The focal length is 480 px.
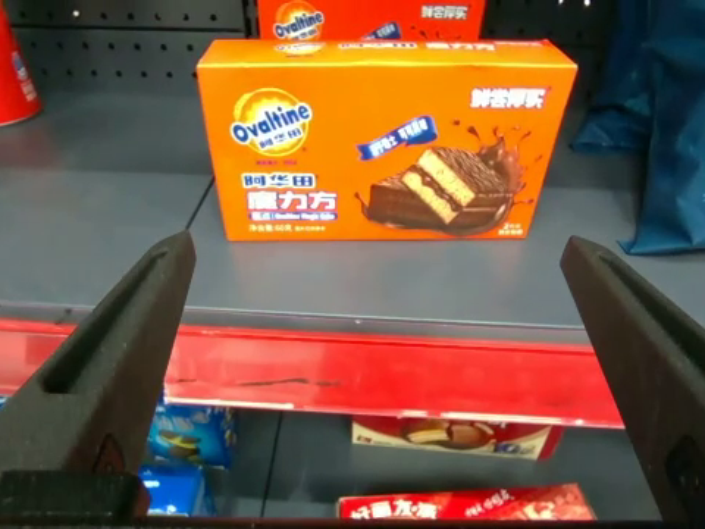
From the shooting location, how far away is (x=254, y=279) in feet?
0.856

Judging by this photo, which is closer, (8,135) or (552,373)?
(552,373)

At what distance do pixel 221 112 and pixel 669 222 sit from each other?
262mm

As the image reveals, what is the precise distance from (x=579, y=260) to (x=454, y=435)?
0.564 metres

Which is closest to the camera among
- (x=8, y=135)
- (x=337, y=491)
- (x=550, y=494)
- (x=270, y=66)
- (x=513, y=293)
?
(x=270, y=66)

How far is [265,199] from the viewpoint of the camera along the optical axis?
26.9 centimetres

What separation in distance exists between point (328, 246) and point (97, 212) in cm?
15.3

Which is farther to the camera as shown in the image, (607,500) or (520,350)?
(607,500)

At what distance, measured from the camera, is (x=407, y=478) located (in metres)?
0.609

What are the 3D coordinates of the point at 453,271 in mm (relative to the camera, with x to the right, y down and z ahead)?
(57, 4, 274)

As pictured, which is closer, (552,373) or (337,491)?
(552,373)

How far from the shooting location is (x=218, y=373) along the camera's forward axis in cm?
24.6

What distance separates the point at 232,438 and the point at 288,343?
446 mm

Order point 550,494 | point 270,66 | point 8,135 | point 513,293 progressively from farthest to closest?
point 550,494 > point 8,135 > point 513,293 > point 270,66

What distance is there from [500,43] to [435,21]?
6.21 inches

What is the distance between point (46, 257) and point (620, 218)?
1.181ft

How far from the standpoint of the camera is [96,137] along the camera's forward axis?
1.289 ft

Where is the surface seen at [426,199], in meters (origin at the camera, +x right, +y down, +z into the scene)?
(0.043, -0.038, 0.279)

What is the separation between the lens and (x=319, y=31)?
39.4 centimetres

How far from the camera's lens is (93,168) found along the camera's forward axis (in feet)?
1.161

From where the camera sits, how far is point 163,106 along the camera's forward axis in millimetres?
445

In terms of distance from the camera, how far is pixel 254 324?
0.243 metres

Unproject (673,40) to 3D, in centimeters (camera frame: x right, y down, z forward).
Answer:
(20.4, -14.3, 30.4)
